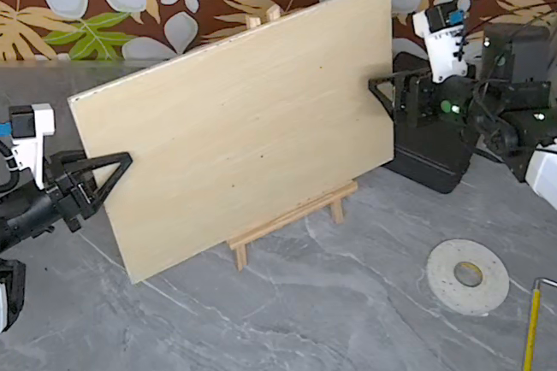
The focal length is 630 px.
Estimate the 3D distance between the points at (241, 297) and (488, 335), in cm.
35.8
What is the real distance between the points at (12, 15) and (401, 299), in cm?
84.3
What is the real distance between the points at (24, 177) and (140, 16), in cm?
55.0
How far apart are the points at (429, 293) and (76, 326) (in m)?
0.522
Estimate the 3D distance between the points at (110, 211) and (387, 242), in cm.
46.2
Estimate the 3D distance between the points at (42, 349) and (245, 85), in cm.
47.2
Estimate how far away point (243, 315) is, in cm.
91.9
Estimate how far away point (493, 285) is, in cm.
93.7
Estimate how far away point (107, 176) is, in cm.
74.8
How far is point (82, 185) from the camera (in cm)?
72.2
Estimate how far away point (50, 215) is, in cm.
71.6
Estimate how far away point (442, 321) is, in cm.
91.2
